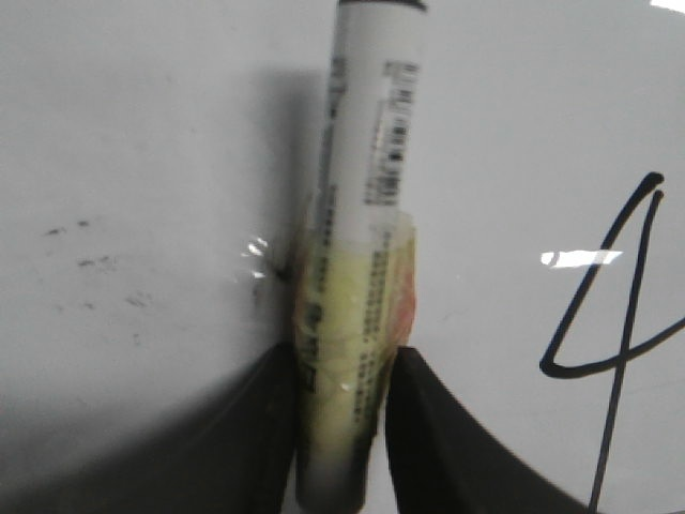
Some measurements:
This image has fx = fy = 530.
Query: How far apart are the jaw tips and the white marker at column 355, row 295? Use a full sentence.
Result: The gap from the gripper tips to the white marker at column 355, row 295 is around 0.032m.
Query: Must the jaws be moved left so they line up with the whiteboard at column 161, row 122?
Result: yes
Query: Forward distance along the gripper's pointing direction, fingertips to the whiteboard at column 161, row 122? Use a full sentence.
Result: The approach depth from the fingertips to the whiteboard at column 161, row 122 is about 0.017m.
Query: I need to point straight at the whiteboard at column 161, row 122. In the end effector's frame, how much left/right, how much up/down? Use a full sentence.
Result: The in-plane displacement from the gripper axis to the whiteboard at column 161, row 122 amounts to 0.038m to the left and 0.055m up.
